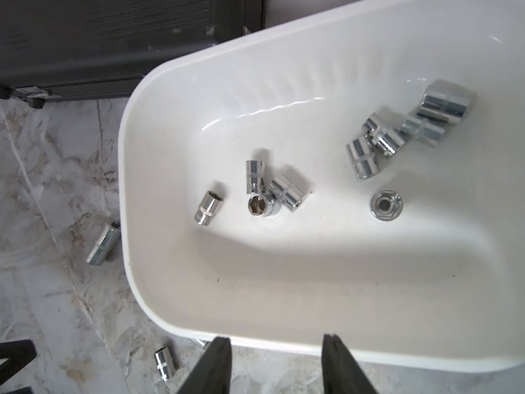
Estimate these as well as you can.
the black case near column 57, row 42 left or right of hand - Left.
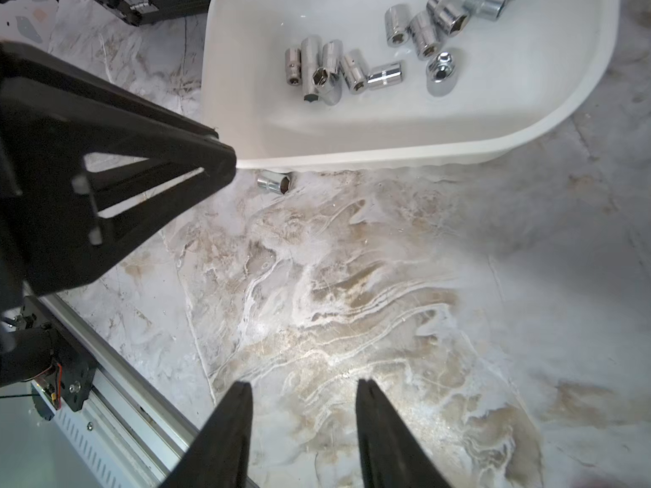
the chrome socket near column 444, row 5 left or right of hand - Right.
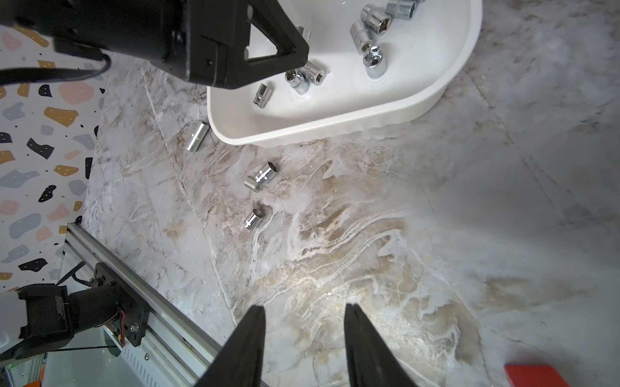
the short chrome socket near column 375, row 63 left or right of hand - Right.
